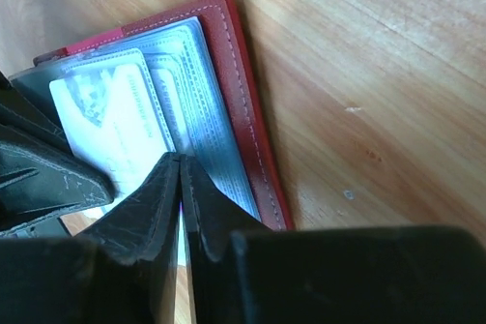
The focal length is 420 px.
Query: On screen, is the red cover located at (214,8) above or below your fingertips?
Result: above
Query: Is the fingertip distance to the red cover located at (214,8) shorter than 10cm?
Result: yes
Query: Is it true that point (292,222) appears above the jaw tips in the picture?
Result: no
